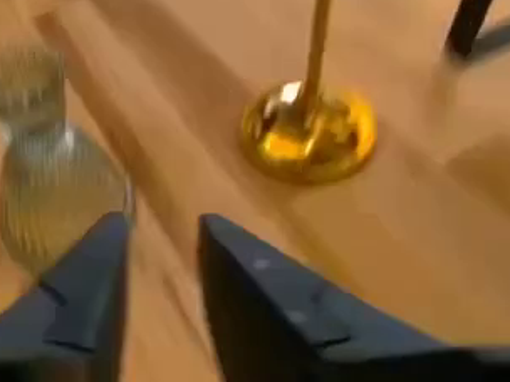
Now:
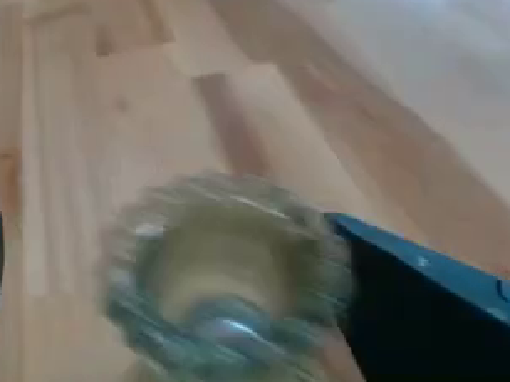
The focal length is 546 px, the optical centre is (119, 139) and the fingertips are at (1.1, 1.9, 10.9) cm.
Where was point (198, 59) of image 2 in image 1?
[35, 4]
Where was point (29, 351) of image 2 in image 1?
out of view
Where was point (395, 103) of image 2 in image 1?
[165, 12]
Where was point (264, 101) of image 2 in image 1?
[81, 24]
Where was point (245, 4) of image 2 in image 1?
out of view
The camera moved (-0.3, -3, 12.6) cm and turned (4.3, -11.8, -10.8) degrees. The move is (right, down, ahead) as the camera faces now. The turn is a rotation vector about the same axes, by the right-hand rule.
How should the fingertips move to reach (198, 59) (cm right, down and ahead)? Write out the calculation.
In image 1: (35, 4)
Lens distortion: small
With the camera's turn undone = (35, 4) rotated by (-4.3, 11.8, 10.8) degrees = (170, 45)
Disparity in x = 170 - 198 = -28 px
Pixels from centre = 170 - 119 = 51 px
Depth = (focal length × move right - pixels from centre × move ahead) / disparity = (546 × (-0.3) - 51 × 12.6) / (-28) = (-163.8 - 642.6) / (-28) = -806.4 / (-28) = 28.8 cm
Right of the camera = (x - centre x) × depth / focal length = (198 - 119) × 28.8 / 546 = 4.2 cm
Down from the camera = (y - centre y) × depth / focal length = (59 - 139) × 28.8 / 546 = -4.2 cm
From the fingertips = (right, down, depth) - fingertips = (4.2, -4.2, 28.8) - (1.1, 1.9, 10.9) = (3.1, -6.1, 17.9) cm
Between the fingers? no
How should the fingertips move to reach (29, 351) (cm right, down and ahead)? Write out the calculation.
In image 1: out of view, so can't triangulate
Depth ≈ 17.7 cm
Right of the camera = (x - centre x) × depth / focal length = (29 - 119) × 17.7 / 546 = -2.9 cm
Down from the camera = (y - centre y) × depth / focal length = (351 - 139) × 17.7 / 546 = 6.9 cm
From the fingertips = (right, down, depth) - fingertips = (-2.9, 6.9, 17.7) - (1.1, 1.9, 10.9) = (-4.0, 5.0, 6.8) cm
Between the fingers? no
